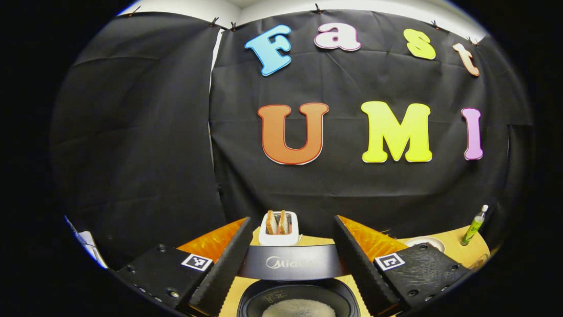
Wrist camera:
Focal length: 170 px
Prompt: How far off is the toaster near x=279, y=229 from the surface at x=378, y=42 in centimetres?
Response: about 100.0 cm

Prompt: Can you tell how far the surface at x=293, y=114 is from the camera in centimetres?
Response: about 68.0 cm

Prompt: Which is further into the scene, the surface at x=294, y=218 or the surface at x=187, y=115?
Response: the surface at x=187, y=115

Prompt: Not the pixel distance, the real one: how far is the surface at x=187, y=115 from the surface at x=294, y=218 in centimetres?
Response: about 70.9 cm

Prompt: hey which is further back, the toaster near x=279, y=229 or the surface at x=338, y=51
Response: the surface at x=338, y=51

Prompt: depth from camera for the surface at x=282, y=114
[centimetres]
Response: about 68.9 cm

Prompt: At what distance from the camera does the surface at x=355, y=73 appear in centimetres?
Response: about 57.0 cm

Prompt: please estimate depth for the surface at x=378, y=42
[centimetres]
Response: about 47.6 cm

